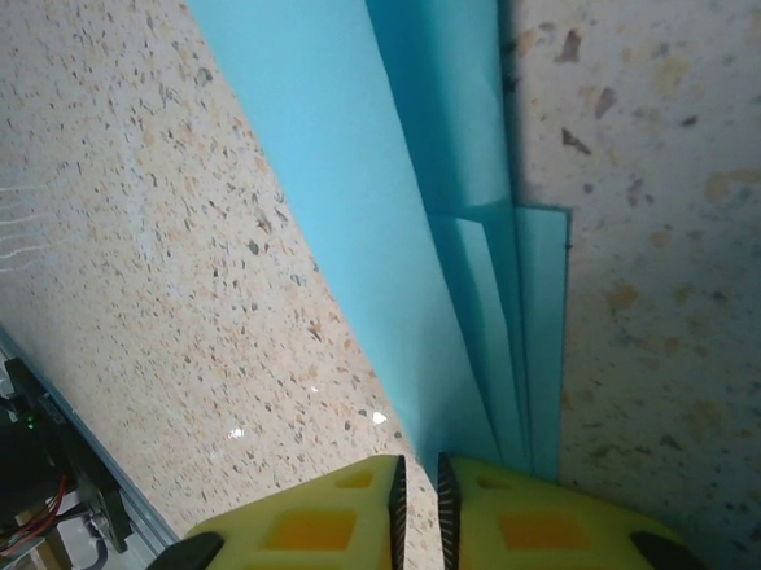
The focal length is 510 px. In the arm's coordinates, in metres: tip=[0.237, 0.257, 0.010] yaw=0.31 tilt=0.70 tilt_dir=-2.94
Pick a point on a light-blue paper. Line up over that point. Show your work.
Light-blue paper: at (364, 79)
Where the gripper would land: (432, 472)
Error right in the picture ≈ -0.011 m
Error up in the picture ≈ 0.069 m
Picture right, in the arm's axes = (cos(yaw), sin(yaw)) = (cos(0.31), sin(0.31)) = (0.952, 0.305)
Picture up, in the arm's axes = (-sin(yaw), cos(yaw)) = (-0.305, 0.952)
Move = error right × picture right + error up × picture up = -0.011 × (0.952, 0.305) + 0.069 × (-0.305, 0.952) = (-0.032, 0.062) m
Goal = tip + move = (0.237, 0.257) + (-0.032, 0.062) = (0.205, 0.319) m
Length of the move = √((-0.032)² + 0.062²) = 0.070 m
Already lined up (within 0.02 m)? 0.070 ≥ 0.02, so no
